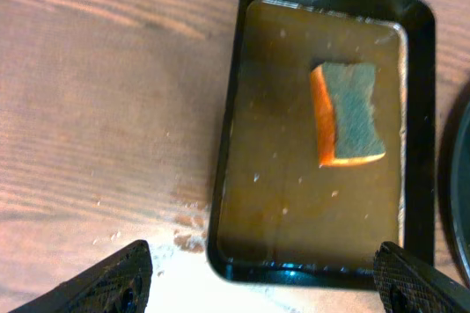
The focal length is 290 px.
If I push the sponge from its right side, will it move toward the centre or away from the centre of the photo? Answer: toward the centre
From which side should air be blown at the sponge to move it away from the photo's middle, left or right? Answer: left
